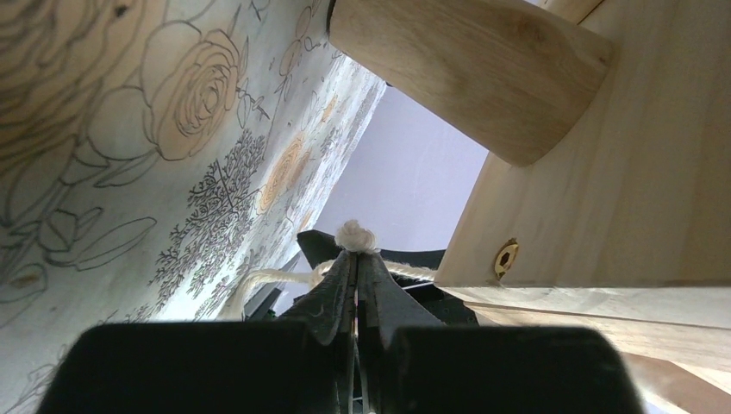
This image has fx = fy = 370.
> Distance from the point at 390,327 to the point at 45,352?
[A] 3 centimetres
[B] 9 centimetres
[C] 6 centimetres
[D] 4 centimetres
C
> distance camera the point at 196,85
[A] 14 centimetres
[B] 3 centimetres
[C] 28 centimetres
[D] 7 centimetres
D
> Work out how far the point at 684,183 is from the point at 128,251.
[A] 10 centimetres
[B] 6 centimetres
[C] 17 centimetres
A
> What depth would a depth sensor at the camera report for the point at 628,276?
[A] 3 centimetres
[B] 6 centimetres
B
> Work out how far the point at 695,197 is from the camera's viewpoint.
[A] 3 centimetres
[B] 6 centimetres
[C] 11 centimetres
[D] 2 centimetres
B
> So how far away from us is the point at 684,183 in this picture?
[A] 6 centimetres
[B] 26 centimetres
[C] 13 centimetres
A
> What's the depth of the point at 45,352 in this frame?
[A] 3 centimetres
[B] 4 centimetres
[C] 6 centimetres
[D] 2 centimetres
C
